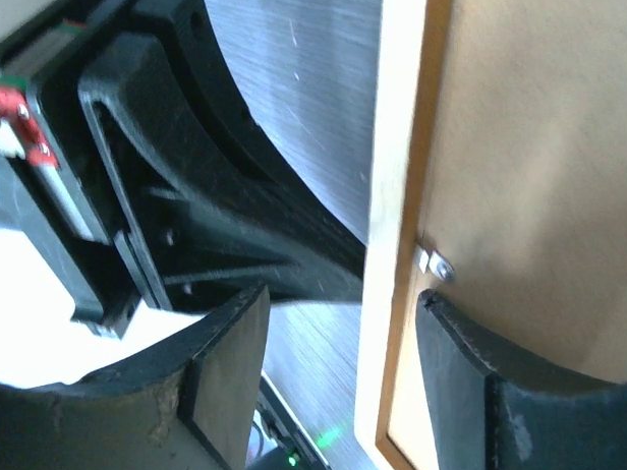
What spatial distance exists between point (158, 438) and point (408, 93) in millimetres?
96

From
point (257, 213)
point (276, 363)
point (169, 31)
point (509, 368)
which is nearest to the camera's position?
point (509, 368)

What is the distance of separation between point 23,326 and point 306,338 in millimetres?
407

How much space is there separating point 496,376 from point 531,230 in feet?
0.164

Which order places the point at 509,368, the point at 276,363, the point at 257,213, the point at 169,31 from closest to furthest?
the point at 509,368, the point at 169,31, the point at 257,213, the point at 276,363

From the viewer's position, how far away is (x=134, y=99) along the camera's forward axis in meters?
0.101

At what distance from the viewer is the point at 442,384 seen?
0.110 metres

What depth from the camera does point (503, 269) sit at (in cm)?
11.8

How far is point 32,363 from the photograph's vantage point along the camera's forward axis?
56.5cm

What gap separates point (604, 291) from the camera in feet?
0.311

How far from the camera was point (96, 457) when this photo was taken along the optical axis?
57 mm

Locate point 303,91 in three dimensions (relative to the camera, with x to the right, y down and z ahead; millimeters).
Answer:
(-4, -63, 194)

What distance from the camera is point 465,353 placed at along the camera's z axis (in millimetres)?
88

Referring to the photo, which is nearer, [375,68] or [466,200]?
[466,200]

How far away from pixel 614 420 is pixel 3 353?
0.646 m

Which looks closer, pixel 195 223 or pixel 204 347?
pixel 204 347

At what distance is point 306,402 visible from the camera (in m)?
0.362

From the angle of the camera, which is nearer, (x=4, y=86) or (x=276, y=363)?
(x=4, y=86)

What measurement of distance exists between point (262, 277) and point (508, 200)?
0.309 feet

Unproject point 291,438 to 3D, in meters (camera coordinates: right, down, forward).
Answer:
(-0.020, 0.192, 0.413)

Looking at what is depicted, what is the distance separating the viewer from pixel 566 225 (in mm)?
98

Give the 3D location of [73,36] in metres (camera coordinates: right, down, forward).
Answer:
(-0.054, -0.045, 0.105)

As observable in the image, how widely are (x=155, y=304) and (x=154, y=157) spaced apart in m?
0.074
